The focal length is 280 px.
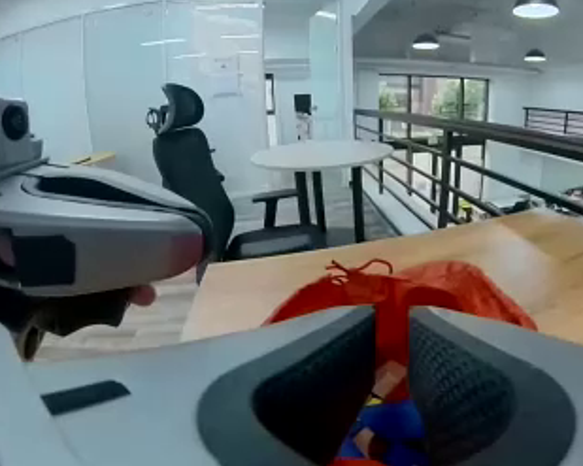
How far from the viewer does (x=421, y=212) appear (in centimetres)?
204.2

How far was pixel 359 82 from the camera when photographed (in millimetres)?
5498

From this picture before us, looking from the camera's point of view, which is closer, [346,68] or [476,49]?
[346,68]

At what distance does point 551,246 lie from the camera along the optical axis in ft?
1.630

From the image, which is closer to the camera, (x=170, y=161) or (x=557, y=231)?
(x=557, y=231)

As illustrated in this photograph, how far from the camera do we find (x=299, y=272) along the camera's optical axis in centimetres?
63.1

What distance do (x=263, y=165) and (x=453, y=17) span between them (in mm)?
5685

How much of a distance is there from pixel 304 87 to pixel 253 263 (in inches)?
211.66

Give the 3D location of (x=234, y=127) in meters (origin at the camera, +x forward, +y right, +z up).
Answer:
(3.243, -0.693, 1.173)

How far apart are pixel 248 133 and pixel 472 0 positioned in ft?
16.908

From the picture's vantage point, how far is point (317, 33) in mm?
3218

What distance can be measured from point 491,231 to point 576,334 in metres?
0.384

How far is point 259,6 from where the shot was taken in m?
2.650

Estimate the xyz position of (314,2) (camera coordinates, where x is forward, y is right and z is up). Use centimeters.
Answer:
(274.8, 7.6, 268.8)

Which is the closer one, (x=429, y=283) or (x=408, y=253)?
(x=429, y=283)

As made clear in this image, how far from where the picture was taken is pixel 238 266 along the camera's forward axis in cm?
68.6

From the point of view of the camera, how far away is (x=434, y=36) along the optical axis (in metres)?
3.850

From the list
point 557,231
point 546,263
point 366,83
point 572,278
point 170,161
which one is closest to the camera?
point 572,278

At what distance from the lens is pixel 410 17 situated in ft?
14.142

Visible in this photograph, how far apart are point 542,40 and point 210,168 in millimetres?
7633

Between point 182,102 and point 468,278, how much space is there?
1.135 m

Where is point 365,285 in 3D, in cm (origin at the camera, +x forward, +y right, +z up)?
(22.5, 5.6, -4.3)

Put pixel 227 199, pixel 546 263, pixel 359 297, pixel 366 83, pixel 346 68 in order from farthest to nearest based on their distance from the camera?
pixel 366 83 > pixel 346 68 > pixel 227 199 > pixel 546 263 > pixel 359 297
